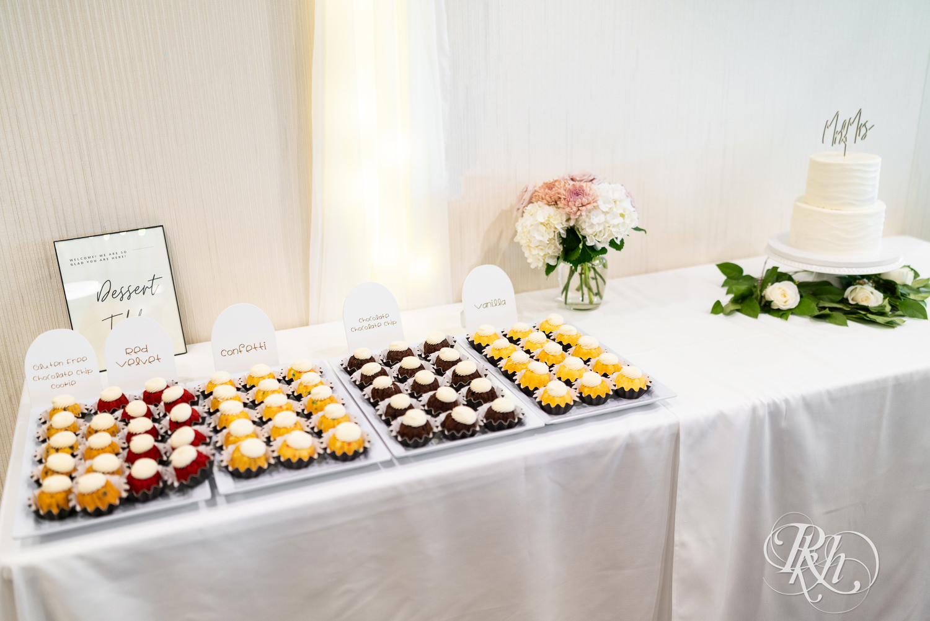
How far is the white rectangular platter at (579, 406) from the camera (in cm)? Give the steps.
Edges: (458, 344), (675, 393)
Actual size ≈ 39.5 cm
Size in pixels = sqrt((675 - 458)^2 + (393 - 344)^2) = 222 px
Focal length ≈ 680 px
Depth = focal length * actual size / size in pixels = 680 * 39.5 / 222 = 121.0 cm
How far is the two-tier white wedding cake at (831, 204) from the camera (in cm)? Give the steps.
Edges: (836, 152), (836, 255)
Actual size ≈ 24.0 cm
Size in pixels = 255 - 152 = 103 px
Depth = focal length * actual size / size in pixels = 680 * 24.0 / 103 = 158.4 cm
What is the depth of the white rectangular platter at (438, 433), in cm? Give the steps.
Edges: (352, 397), (544, 424)
Actual size ≈ 32.4 cm
Size in pixels = sqrt((544 - 352)^2 + (424 - 397)^2) = 194 px
Depth = focal length * actual size / size in pixels = 680 * 32.4 / 194 = 113.6 cm
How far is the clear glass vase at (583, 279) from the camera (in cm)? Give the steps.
Edges: (583, 262), (583, 310)
Actual size ≈ 11.9 cm
Size in pixels = 310 - 262 = 48 px
Depth = focal length * actual size / size in pixels = 680 * 11.9 / 48 = 168.6 cm
